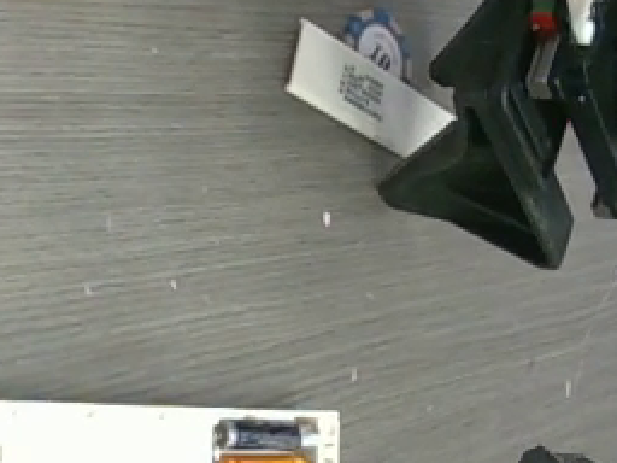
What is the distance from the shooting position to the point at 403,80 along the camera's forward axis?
0.446m

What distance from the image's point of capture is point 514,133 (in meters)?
0.329

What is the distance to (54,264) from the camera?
0.316 m

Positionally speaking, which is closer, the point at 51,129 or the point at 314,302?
the point at 51,129

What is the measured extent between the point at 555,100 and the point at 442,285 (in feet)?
0.450

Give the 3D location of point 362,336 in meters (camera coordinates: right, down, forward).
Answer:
(0.021, 0.042, 0.416)

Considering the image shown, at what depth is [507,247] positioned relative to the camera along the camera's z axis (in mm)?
402

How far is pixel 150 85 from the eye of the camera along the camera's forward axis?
0.351m

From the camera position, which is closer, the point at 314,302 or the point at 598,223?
the point at 314,302

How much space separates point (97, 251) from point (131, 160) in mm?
34

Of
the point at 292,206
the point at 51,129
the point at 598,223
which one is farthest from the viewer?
the point at 598,223

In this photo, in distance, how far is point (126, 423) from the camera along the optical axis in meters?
0.303

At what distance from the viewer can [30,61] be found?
319 mm

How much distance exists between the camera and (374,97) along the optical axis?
42.6 cm

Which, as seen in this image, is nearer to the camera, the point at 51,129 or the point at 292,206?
the point at 51,129

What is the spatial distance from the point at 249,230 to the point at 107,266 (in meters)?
0.064

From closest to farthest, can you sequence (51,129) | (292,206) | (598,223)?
(51,129) → (292,206) → (598,223)

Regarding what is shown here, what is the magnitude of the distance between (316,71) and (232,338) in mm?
109

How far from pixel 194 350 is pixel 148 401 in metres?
0.026

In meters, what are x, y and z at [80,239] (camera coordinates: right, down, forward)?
(-0.072, 0.003, 0.324)

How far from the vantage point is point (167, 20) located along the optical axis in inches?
14.15

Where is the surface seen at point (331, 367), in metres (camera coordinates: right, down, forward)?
(0.008, 0.053, 0.400)

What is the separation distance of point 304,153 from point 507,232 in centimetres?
8.2
